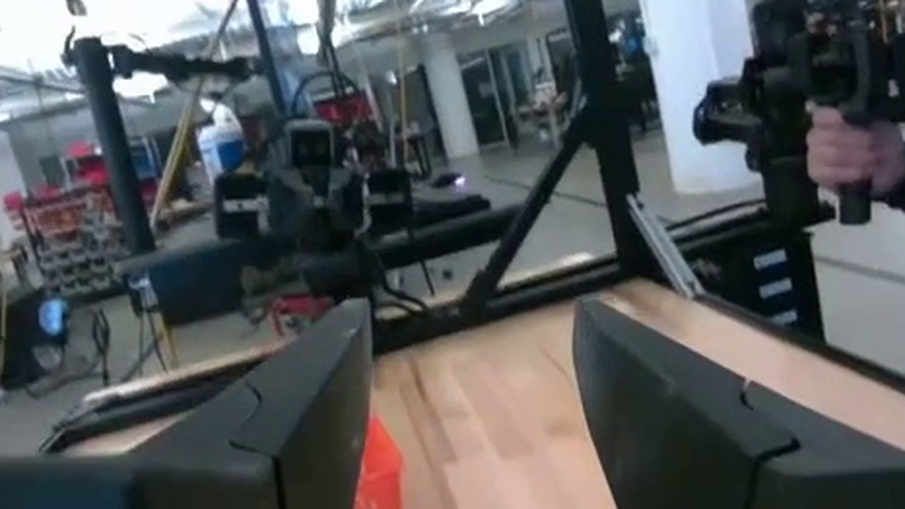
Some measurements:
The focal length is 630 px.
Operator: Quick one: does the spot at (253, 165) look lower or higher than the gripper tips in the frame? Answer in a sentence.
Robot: The spot at (253, 165) is higher in the frame.
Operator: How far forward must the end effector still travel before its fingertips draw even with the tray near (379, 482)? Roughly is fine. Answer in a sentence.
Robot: For the fingertips to be even with the tray near (379, 482), the arm must advance 230 millimeters.
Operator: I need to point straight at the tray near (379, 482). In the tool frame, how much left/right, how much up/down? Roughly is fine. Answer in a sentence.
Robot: To center the tray near (379, 482) on the tool axis, the gripper moves 35 millimeters left and 247 millimeters down.
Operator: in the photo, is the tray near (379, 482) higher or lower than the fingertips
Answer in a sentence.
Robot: The tray near (379, 482) is lower in the photo.
